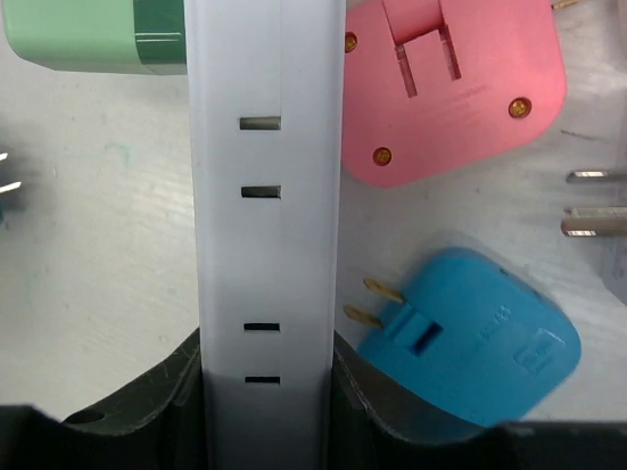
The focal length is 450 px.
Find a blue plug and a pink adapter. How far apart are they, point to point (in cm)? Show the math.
Blue plug: pixel (469, 336), depth ≈ 14.7 cm
Pink adapter: pixel (453, 82), depth ≈ 12.8 cm
Difference in the image plane ≈ 7.7 cm
Depth difference = 14.7 - 12.8 = 1.9 cm
Total distance = √(difference in the image plane² + depth difference²) = √(7.7² + 1.9²) = 7.9 cm
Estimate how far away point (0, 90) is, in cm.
20.0
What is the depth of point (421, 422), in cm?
6.8
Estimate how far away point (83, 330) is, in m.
0.227
